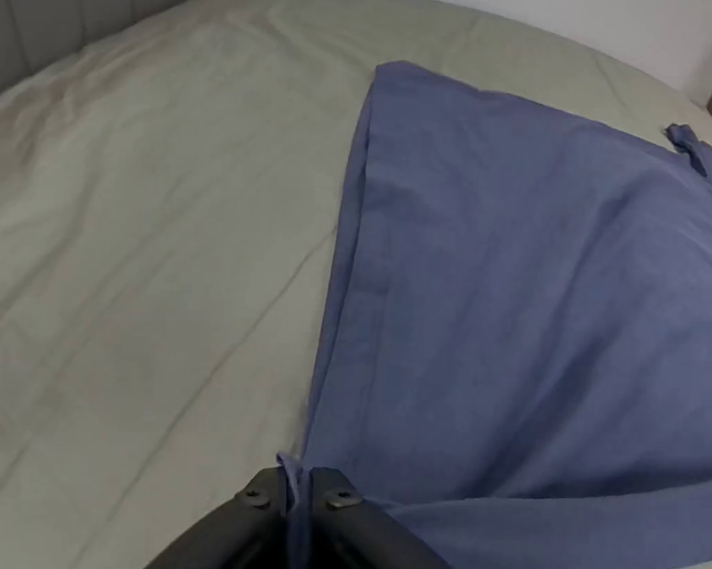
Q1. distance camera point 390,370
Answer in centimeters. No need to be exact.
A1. 18

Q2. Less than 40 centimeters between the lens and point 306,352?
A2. yes

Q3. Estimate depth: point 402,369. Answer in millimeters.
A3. 182

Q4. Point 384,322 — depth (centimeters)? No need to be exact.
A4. 20

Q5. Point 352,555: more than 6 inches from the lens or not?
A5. no

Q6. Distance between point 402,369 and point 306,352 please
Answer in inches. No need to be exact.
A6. 2

